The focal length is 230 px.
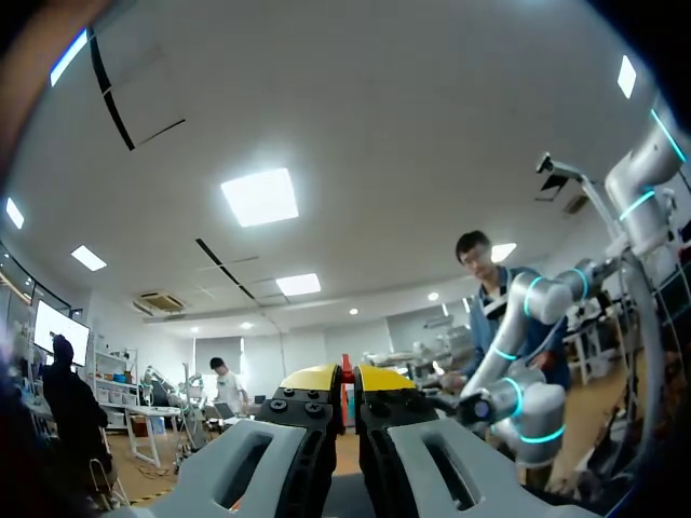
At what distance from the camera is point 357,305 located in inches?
171.60

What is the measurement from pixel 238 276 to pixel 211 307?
1.339 m

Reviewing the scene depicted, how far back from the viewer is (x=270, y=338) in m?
5.093

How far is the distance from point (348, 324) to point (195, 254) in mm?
3641

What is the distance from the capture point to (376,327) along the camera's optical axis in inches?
197.28

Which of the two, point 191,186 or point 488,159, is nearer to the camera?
point 191,186

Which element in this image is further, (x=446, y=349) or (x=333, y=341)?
(x=333, y=341)

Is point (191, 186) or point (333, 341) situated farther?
point (333, 341)

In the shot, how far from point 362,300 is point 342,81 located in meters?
3.607

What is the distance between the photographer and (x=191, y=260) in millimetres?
2327

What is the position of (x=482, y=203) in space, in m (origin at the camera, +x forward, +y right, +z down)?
(2.375, 1.596, -0.769)

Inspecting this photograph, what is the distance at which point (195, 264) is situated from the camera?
2.419 m

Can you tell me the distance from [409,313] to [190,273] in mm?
4459

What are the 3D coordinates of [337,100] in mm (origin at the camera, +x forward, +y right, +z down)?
(1202, -86, -1080)

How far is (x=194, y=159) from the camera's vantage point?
4.210 feet

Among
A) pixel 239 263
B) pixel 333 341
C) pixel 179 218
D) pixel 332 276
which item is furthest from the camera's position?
pixel 333 341

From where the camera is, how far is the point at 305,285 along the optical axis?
11.259 ft

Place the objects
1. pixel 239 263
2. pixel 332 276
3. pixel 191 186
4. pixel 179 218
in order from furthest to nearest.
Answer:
pixel 332 276
pixel 239 263
pixel 179 218
pixel 191 186

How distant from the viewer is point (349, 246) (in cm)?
278.3

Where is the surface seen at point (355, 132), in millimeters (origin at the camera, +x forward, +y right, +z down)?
(1454, 38, -976)

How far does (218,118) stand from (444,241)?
303.3 centimetres

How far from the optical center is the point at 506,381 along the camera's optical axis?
0.373 meters

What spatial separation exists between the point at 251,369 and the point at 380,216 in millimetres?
4681
